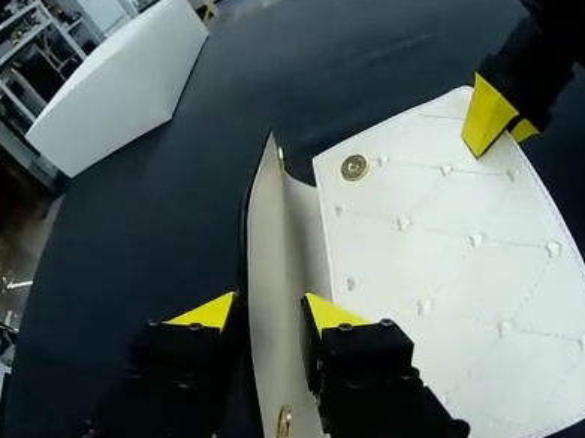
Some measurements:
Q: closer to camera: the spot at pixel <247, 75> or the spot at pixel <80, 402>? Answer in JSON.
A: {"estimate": "spot at pixel <80, 402>"}
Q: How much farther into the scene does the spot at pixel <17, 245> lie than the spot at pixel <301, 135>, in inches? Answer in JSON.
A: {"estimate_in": 94.0}
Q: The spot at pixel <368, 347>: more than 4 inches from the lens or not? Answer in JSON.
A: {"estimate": false}
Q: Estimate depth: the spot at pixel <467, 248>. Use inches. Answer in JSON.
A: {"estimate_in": 5.2}
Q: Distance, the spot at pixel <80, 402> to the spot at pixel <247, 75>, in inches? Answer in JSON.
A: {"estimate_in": 19.3}
